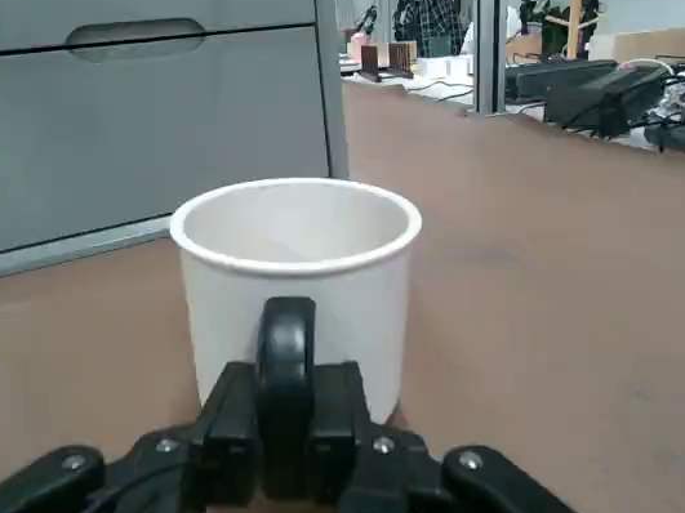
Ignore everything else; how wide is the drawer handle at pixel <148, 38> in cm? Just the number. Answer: 2.6
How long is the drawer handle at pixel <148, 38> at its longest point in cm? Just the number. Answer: 10.4
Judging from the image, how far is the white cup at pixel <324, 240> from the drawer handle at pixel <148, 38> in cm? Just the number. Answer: 26.7
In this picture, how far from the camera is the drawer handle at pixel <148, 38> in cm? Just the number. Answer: 39.8
